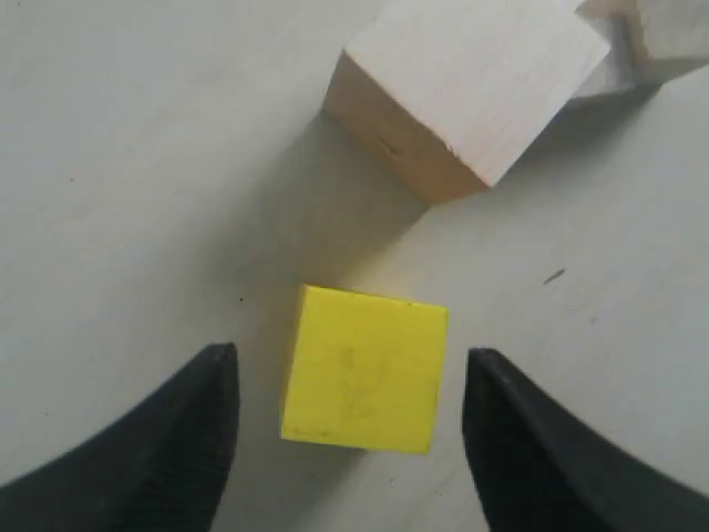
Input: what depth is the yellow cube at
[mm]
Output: 210 mm
